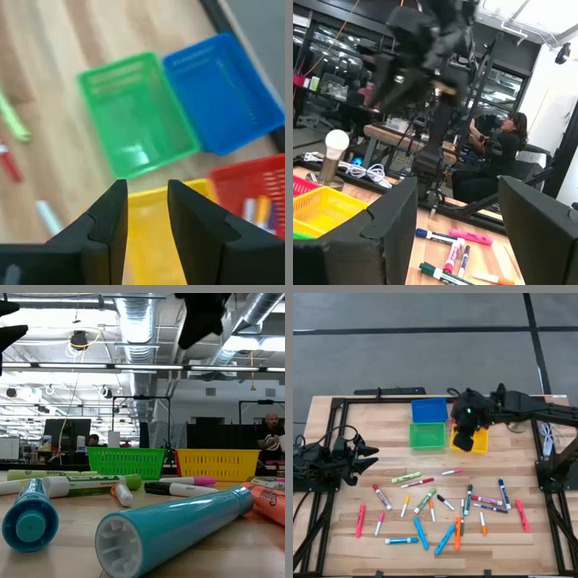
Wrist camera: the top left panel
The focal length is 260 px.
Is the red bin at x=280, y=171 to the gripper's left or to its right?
right
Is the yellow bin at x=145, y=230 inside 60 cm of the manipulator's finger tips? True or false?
true
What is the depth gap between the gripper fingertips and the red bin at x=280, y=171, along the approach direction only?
0.21 m
